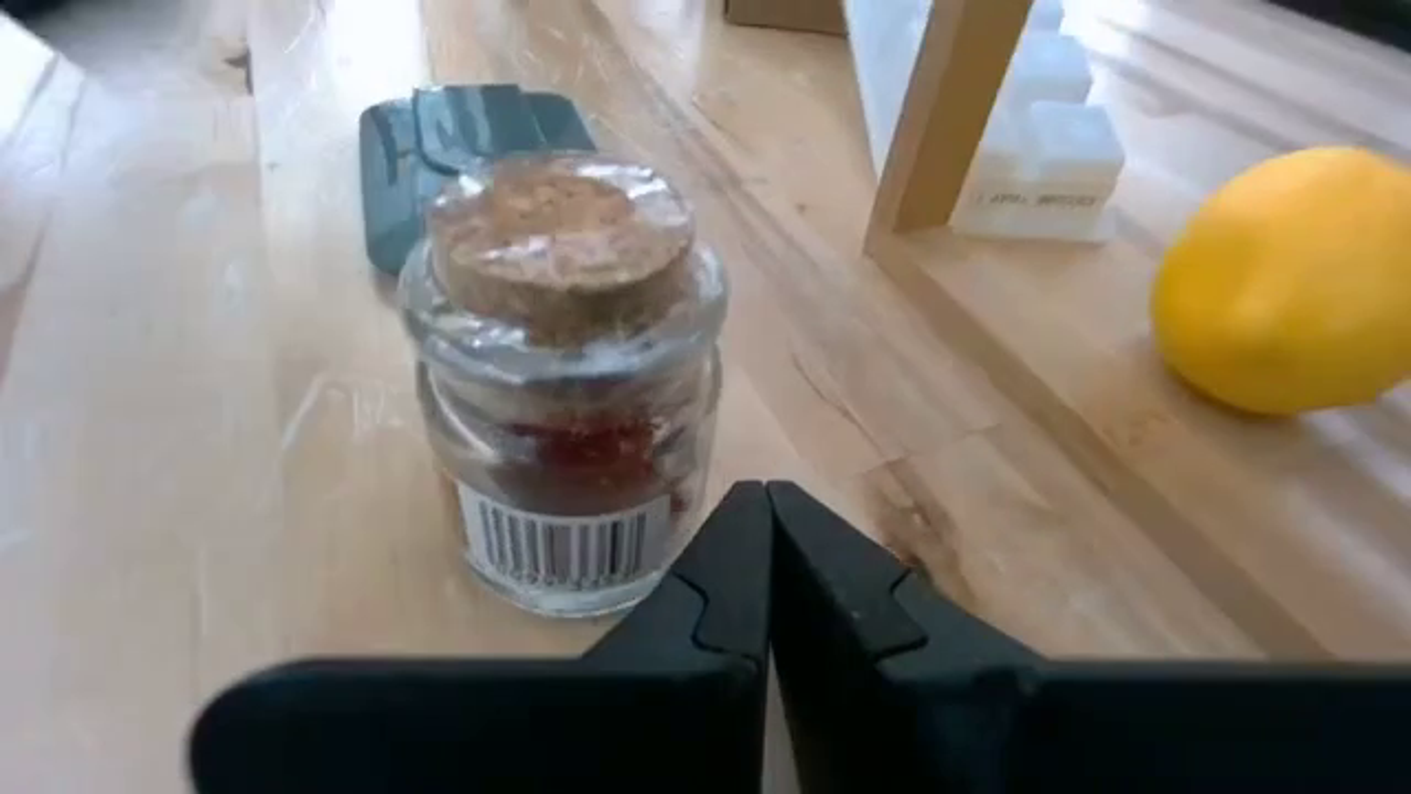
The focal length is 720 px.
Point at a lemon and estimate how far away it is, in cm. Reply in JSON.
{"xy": [1293, 279], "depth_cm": 13.1}
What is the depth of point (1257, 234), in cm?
13.8
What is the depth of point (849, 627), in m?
0.066
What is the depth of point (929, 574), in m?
0.123
